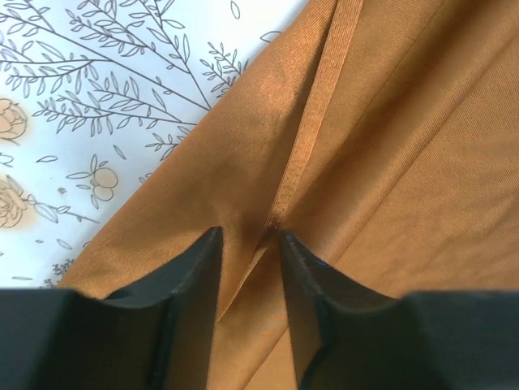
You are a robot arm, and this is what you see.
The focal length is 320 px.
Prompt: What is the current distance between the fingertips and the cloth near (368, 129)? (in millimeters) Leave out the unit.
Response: 70

